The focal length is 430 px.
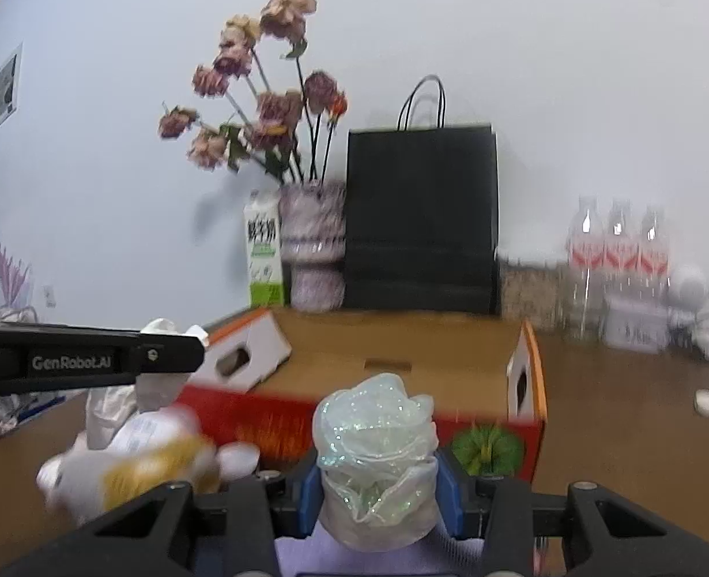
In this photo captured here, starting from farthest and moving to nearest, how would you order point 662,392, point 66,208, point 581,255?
point 66,208 > point 581,255 > point 662,392

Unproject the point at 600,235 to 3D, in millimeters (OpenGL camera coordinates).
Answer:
(423, 106, -655)

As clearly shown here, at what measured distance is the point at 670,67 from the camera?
0.56 metres

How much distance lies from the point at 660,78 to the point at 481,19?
0.35 meters

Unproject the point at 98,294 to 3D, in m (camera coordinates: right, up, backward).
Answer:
(-0.890, 0.011, -1.307)

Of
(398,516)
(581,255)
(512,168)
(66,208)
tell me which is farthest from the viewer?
(66,208)

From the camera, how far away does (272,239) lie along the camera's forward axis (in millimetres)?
856

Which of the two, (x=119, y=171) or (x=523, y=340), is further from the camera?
(x=119, y=171)

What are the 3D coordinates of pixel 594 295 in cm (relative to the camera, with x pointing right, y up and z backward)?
(38.4, 0.1, -61.5)

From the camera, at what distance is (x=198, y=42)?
946 millimetres

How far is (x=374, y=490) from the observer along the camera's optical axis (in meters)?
0.12

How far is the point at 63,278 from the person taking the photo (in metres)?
1.40

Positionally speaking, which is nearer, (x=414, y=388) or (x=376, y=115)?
(x=414, y=388)

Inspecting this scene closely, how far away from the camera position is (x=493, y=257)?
0.67m

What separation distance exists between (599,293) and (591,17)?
0.53 m

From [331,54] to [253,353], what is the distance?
2.174 ft

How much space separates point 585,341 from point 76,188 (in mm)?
1557

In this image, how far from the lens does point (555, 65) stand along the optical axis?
654mm

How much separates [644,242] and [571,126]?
0.24 meters

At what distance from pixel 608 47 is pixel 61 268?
1807 mm

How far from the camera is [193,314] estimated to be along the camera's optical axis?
1.12 m

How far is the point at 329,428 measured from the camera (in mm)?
129

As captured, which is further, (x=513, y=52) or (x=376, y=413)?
(x=513, y=52)
